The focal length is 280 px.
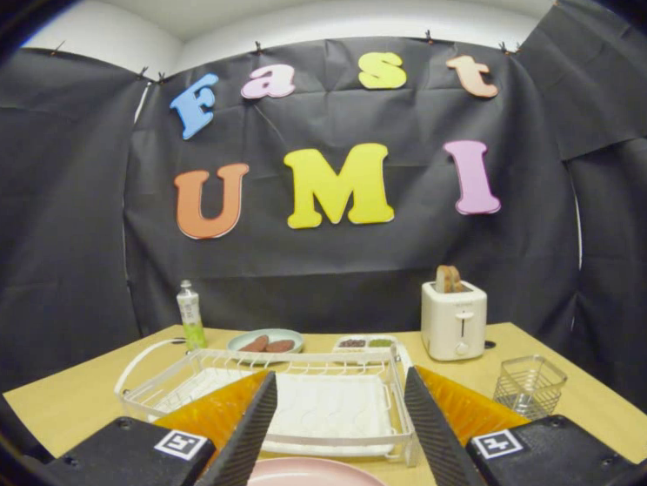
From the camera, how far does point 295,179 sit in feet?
2.97

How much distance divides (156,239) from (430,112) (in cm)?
113.4

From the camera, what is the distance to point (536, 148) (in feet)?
2.50

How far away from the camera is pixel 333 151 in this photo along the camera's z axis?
89.8cm

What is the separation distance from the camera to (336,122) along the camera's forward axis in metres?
0.90

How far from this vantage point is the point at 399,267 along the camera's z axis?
0.83 meters

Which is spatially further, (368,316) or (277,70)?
(277,70)

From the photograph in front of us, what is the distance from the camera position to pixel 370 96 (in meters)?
0.89

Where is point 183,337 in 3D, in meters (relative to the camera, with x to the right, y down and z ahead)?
(-0.453, 0.333, 0.767)

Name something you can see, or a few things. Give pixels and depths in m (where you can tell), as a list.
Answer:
- wooden table (75,396)
- green bottle (190,313): 0.627 m
- wire basket (530,384)
- white wire dish rack (330,406)
- white toaster (454,320): 0.503 m

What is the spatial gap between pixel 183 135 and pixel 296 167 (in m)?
0.54

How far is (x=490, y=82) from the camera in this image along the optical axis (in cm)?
81.6

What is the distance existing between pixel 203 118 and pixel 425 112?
84.8 cm

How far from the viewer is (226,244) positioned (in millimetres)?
919

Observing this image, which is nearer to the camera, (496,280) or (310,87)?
(496,280)

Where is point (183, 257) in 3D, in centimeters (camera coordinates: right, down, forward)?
(-51.1, 5.1, 93.4)

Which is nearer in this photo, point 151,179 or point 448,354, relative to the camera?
point 448,354

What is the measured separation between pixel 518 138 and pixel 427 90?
1.321 ft
